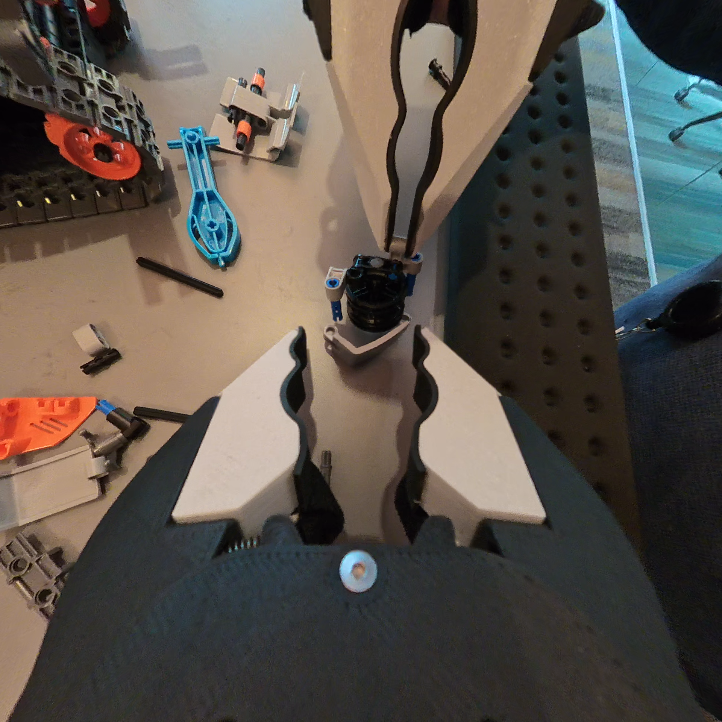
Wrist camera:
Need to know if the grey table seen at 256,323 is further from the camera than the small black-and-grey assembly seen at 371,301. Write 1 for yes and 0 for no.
1

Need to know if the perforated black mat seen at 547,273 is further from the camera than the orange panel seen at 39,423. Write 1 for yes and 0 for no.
1

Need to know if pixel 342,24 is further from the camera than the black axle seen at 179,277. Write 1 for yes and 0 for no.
0

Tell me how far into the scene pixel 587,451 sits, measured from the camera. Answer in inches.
5.9 in

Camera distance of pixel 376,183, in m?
0.111 m

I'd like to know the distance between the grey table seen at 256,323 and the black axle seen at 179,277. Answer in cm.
4.6 cm

